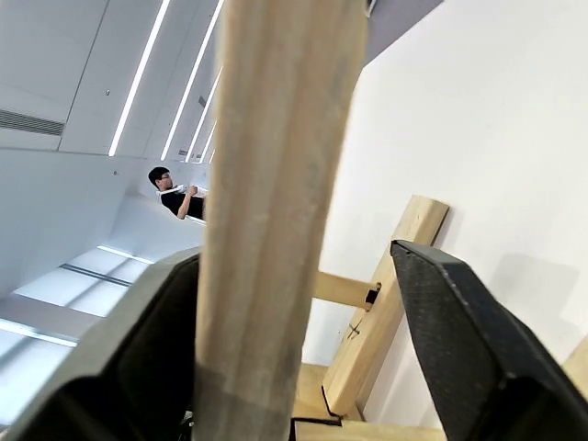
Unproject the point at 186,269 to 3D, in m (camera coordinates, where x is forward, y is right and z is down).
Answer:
(0.069, -0.029, 0.009)

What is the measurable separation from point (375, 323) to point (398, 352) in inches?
1.13

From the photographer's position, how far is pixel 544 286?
0.145 m

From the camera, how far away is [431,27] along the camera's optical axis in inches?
14.87

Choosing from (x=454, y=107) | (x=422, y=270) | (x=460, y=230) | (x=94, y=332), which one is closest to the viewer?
(x=94, y=332)

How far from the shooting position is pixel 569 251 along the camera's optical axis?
0.140 m

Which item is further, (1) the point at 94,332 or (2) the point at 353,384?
(2) the point at 353,384

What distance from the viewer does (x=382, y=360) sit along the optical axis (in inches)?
9.96

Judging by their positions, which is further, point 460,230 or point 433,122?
point 433,122

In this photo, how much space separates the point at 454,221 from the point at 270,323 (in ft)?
0.702

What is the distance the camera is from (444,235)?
9.14 inches

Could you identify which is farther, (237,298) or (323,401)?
(323,401)

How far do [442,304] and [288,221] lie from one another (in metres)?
0.042

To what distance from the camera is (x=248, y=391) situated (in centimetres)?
6.1

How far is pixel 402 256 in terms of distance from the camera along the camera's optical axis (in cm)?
9.1

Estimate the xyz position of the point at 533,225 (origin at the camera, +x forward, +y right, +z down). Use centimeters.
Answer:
(16.5, 13.6, -0.5)

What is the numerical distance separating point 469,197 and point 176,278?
228mm

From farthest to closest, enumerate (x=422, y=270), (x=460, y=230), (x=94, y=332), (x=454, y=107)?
(x=454, y=107), (x=460, y=230), (x=422, y=270), (x=94, y=332)

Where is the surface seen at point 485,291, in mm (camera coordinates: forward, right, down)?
(62, 40, 13)

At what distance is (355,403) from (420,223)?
180 mm

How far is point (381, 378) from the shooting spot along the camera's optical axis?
24.7 cm

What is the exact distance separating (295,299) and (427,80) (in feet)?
1.236

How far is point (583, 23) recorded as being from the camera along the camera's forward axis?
17.2 centimetres
